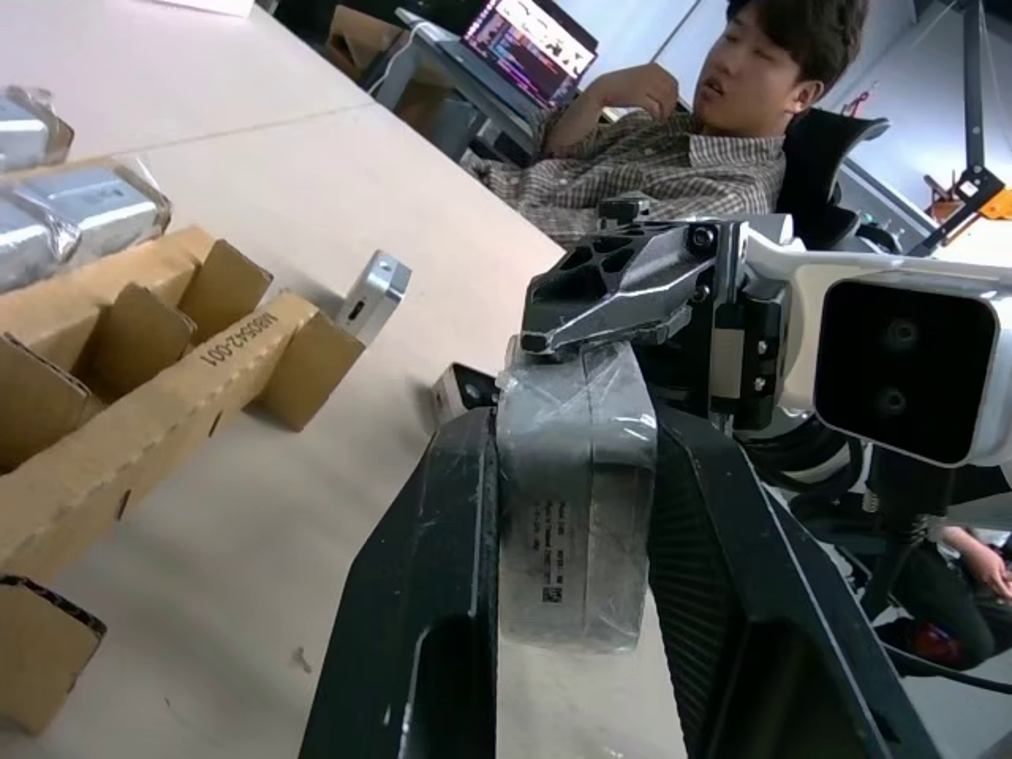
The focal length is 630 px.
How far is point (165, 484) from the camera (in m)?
0.202
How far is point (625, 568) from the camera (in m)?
0.091
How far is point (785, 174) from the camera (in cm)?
92.8
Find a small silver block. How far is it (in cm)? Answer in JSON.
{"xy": [375, 291], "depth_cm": 30.8}
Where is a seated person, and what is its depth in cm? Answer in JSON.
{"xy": [696, 127], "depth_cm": 95.6}
